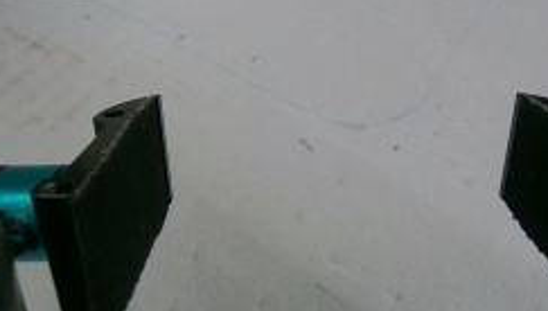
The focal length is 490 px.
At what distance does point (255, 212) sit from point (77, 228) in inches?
4.14

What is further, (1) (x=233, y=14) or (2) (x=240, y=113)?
(1) (x=233, y=14)

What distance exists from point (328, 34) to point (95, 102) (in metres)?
0.110

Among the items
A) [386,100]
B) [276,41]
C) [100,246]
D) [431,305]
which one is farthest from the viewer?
[276,41]

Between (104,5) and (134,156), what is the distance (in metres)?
0.180

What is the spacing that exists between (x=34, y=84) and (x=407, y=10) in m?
0.179

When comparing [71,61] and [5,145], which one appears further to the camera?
[71,61]

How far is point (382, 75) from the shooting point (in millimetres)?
219

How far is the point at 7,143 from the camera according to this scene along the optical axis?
19.6 centimetres

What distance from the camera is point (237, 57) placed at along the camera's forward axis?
226 mm

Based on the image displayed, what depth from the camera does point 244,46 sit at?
23.1 cm

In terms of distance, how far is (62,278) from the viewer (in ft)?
0.253

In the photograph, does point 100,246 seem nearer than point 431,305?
Yes

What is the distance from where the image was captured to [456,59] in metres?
0.226

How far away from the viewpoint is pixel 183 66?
22.2cm

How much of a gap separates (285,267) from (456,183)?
7.4 cm

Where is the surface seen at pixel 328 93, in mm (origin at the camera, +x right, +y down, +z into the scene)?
(24, -27, 212)

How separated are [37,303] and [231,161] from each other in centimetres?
8.0

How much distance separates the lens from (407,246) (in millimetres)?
169

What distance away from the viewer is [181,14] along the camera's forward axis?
0.244m

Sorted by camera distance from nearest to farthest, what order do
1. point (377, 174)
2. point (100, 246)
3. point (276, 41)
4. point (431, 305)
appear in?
1. point (100, 246)
2. point (431, 305)
3. point (377, 174)
4. point (276, 41)

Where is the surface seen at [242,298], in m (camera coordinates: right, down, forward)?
(-0.010, 0.046, 0.158)

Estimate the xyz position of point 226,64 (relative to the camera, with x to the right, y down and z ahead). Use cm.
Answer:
(-2.1, -4.1, 22.3)
